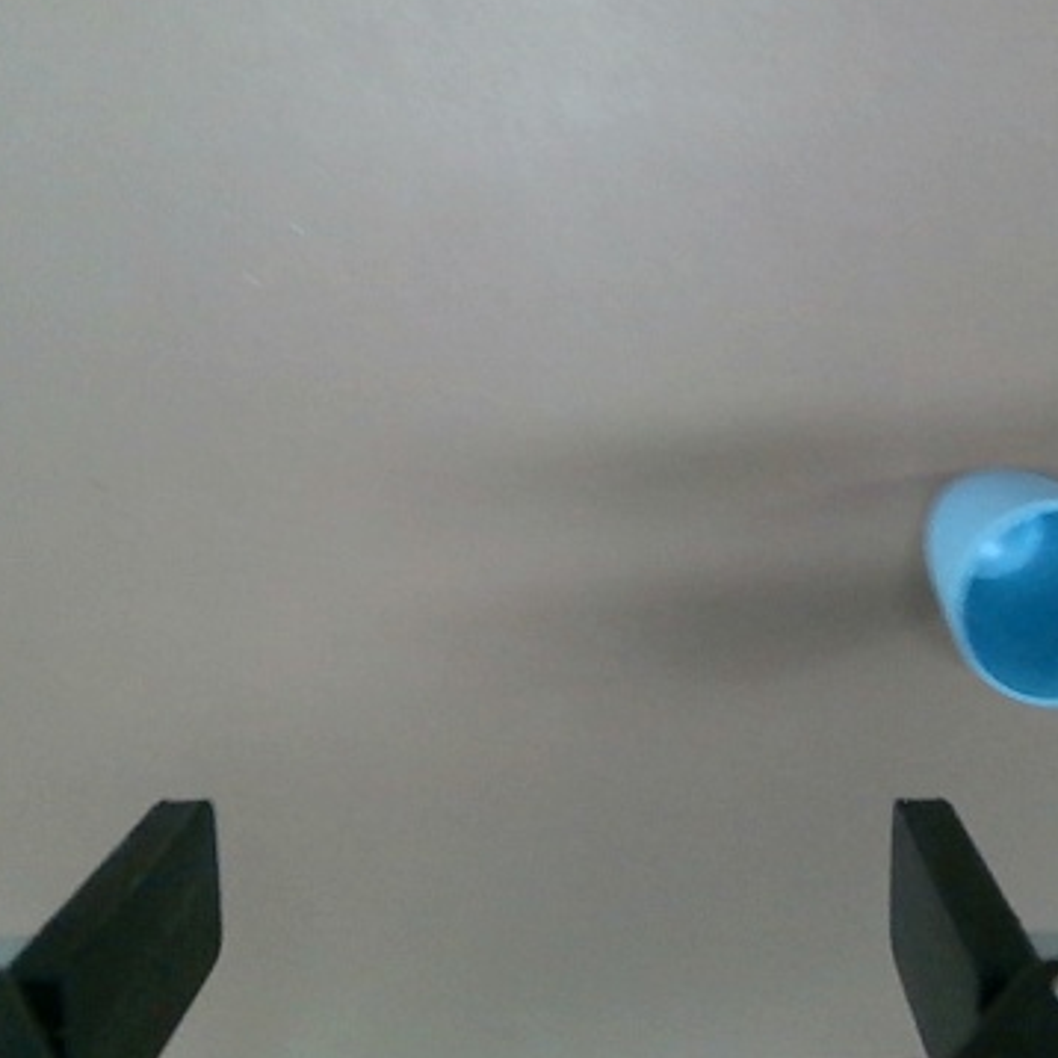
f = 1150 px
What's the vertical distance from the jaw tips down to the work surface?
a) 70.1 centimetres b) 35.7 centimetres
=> b
